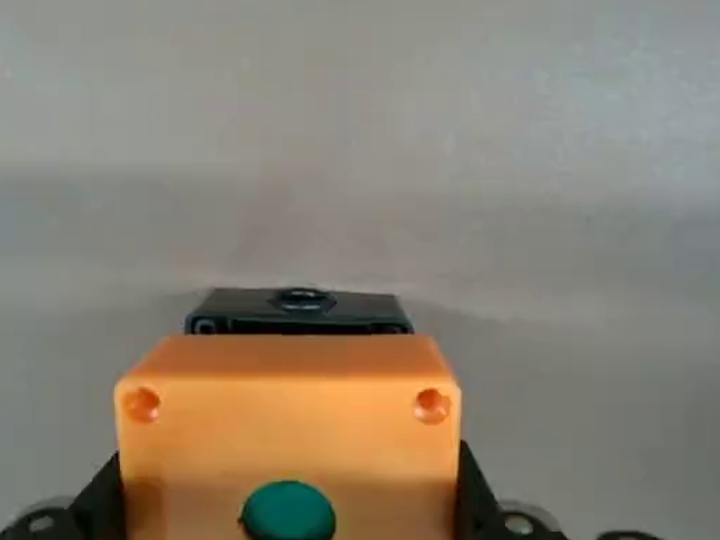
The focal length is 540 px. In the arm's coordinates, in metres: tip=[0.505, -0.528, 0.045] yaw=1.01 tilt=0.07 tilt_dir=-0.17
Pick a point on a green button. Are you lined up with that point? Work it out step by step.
Green button: pixel (290, 518)
Spot straight below the gripper: (300, 452)
Gap right in the picture: about 0.000 m
Gap up in the picture: about 0.004 m
Picture right, in the arm's axes = (cos(yaw), sin(yaw)) = (cos(1.01), sin(1.01)) = (0.532, 0.847)
Picture up, in the arm's axes = (-sin(yaw), cos(yaw)) = (-0.847, 0.532)
Move = gap right * picture right + gap up * picture up = 0.000 * (0.532, 0.847) + 0.004 * (-0.847, 0.532) = (-0.003, 0.002) m
Target = tip + move = (0.505, -0.528) + (-0.003, 0.002) = (0.502, -0.526) m
Distance to move = sqrt((-0.003)^2 + 0.002^2) = 0.004 m
Lined up (within 0.02 m)? 0.004 < 0.02, so yes
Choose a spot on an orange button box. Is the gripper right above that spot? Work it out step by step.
Orange button box: pixel (285, 423)
Spot straight below the gripper: (300, 452)
Gap right in the picture: about -0.001 m
Gap up in the picture: about 0.026 m
Picture right, in the arm's axes = (cos(yaw), sin(yaw)) = (cos(1.01), sin(1.01)) = (0.532, 0.847)
Picture up, in the arm's axes = (-sin(yaw), cos(yaw)) = (-0.847, 0.532)
Move = gap right * picture right + gap up * picture up = -0.001 * (0.532, 0.847) + 0.026 * (-0.847, 0.532) = (-0.023, 0.013) m
Target = tip + move = (0.505, -0.528) + (-0.023, 0.013) = (0.482, -0.515) m
Distance to move = sqrt((-0.023)^2 + 0.013^2) = 0.026 m
Lined up (within 0.02 m)? 0.026 >= 0.02, so no
